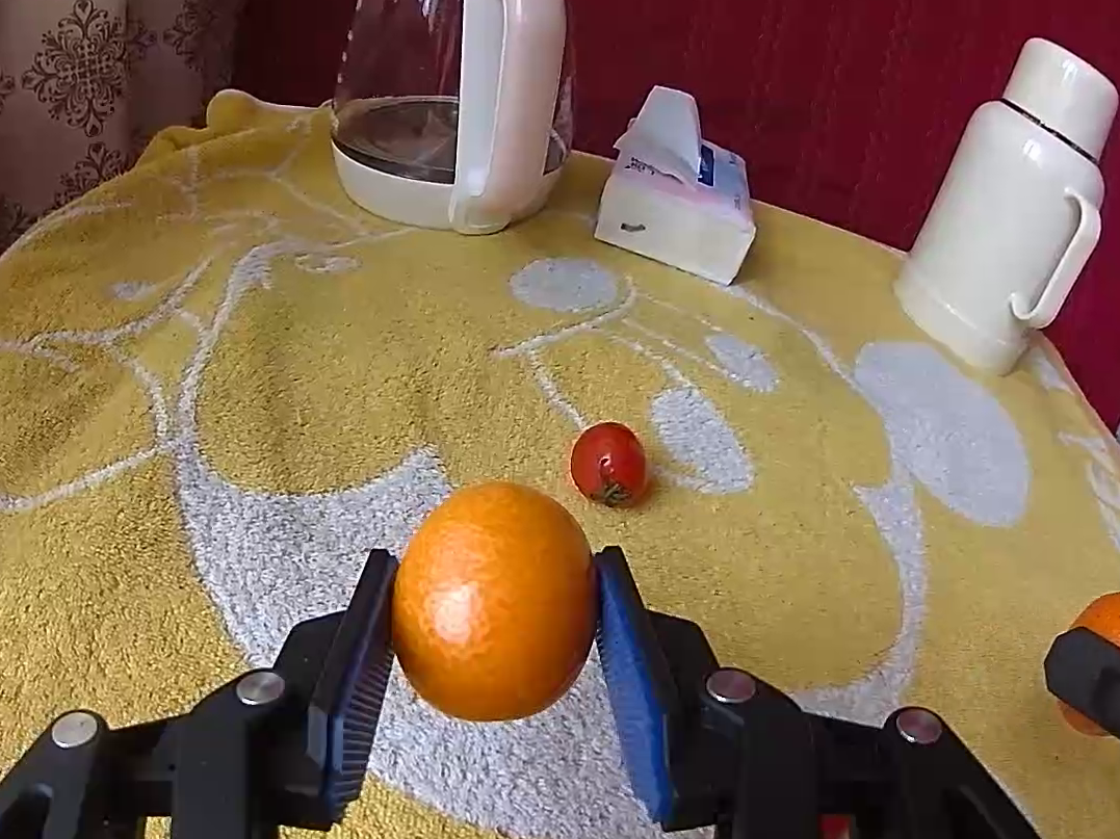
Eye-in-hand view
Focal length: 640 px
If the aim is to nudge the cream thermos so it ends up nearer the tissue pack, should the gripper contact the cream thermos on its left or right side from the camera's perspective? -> Right
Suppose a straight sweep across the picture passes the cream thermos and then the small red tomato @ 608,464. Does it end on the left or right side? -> Left
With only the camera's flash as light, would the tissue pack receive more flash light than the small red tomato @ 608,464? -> No
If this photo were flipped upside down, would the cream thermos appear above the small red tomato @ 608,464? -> No
